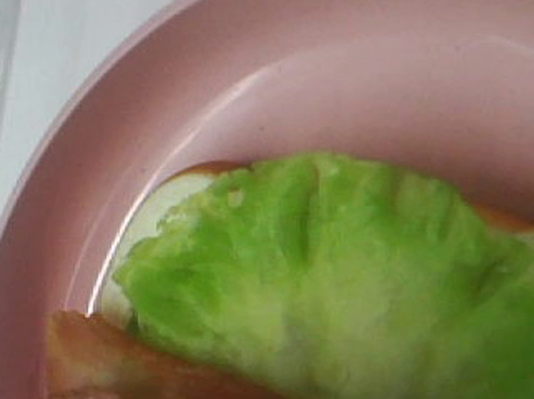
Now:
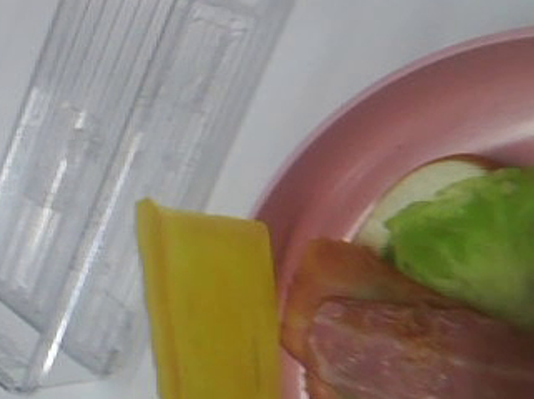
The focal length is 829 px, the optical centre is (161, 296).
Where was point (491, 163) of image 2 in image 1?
[223, 167]
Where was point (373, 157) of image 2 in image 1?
[107, 191]
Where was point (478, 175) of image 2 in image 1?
[202, 188]
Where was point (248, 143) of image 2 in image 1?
[1, 205]
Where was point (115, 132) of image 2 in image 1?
out of view
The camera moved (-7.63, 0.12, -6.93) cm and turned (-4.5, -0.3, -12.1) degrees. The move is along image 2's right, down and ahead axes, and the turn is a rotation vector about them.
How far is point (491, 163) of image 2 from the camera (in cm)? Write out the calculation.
In image 1: (223, 167)
Lens distortion: small
With the camera's turn undone = (223, 167) rotated by (4.5, 0.3, 12.1) degrees = (261, 116)
Parallax in x = 261 - 491 = -230 px
Pixels from centre = 261 - 161 = 100 px
Depth = (focal length * move right - pixels from centre * move ahead) / parallax = (829 * (-7.63) - 100 * (-6.93)) / (-230) = (-6325.27 - (-693)) / (-230) = -5632.27 / (-230) = 24.5 cm
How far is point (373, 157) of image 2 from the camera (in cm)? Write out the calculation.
In image 1: (107, 191)
Lens distortion: small
With the camera's turn undone = (107, 191) rotated by (4.5, 0.3, 12.1) degrees = (141, 116)
Parallax in x = 141 - 373 = -232 px
Pixels from centre = 141 - 161 = -20 px
Depth = (focal length * move right - pixels from centre * move ahead) / parallax = (829 * (-7.63) - (-20) * (-6.93)) / (-232) = (-6325.27 - 138.6) / (-232) = -6463.87 / (-232) = 27.9 cm
